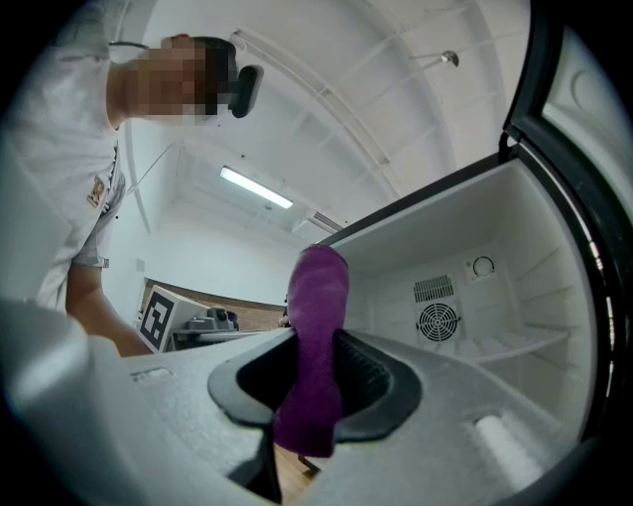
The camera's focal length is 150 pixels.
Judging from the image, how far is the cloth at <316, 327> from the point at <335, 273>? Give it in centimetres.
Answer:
4.2
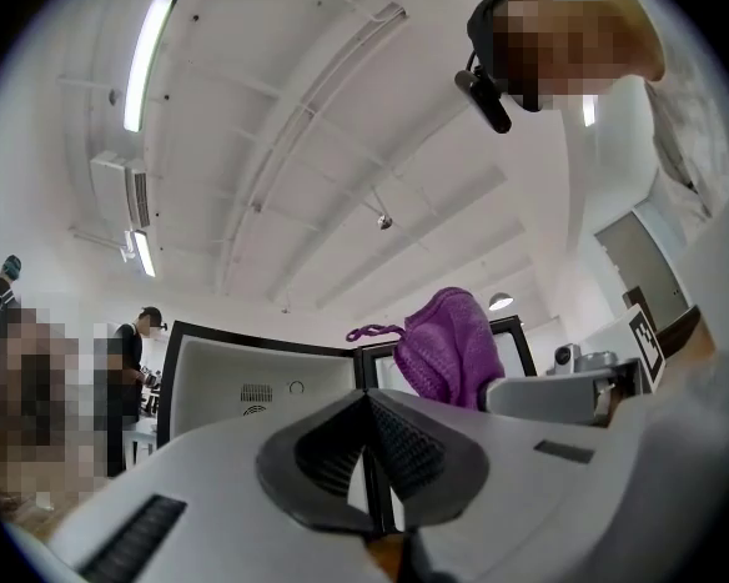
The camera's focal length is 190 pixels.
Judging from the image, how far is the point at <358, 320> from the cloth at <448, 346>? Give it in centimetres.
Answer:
552.3
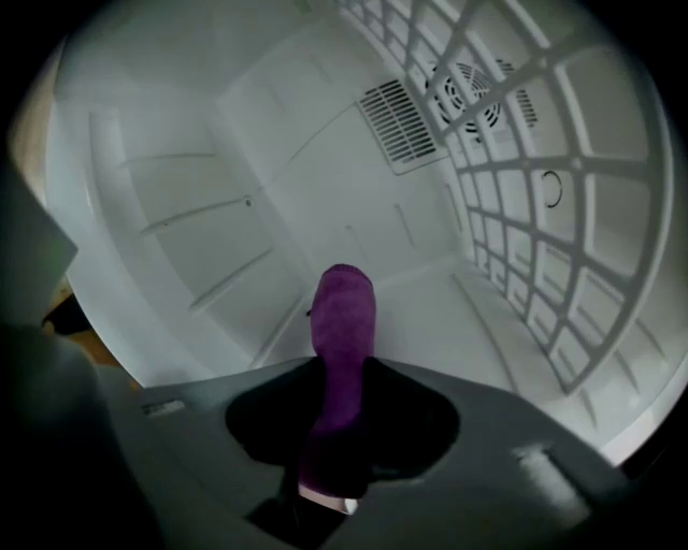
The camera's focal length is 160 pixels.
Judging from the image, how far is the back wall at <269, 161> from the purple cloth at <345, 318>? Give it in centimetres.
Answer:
19.7
